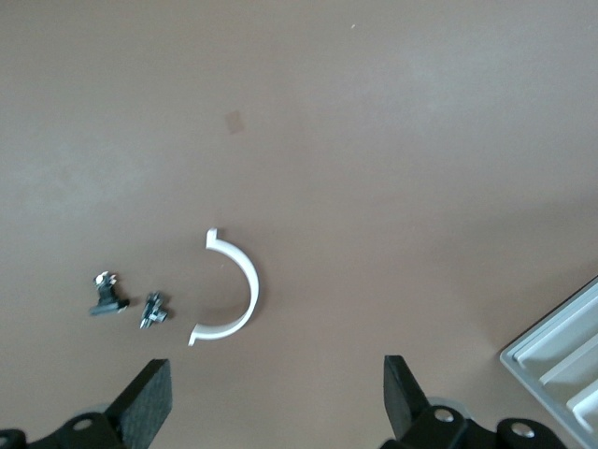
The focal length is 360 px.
Prompt: Please tell me the depth of the spot at (7, 325) as seen from the camera. Report lengths in mm.
Response: 628mm.

Prompt: Quick sanity check: the spot at (73, 174) more than 1000mm out from the camera?
Response: No.

Prompt: Which is farther from the spot the photo was taken from, the spot at (174, 50) or the spot at (47, 405)?
Response: The spot at (47, 405).

Prompt: The spot at (286, 221) closer than 400mm to the lens?
Response: No.

Prompt: Depth reading at the spot at (397, 121)? Report lengths in mm.
Response: 532mm.

Prompt: camera to the spot at (165, 352) distance pls
Report lengths in mm.
Response: 626mm.

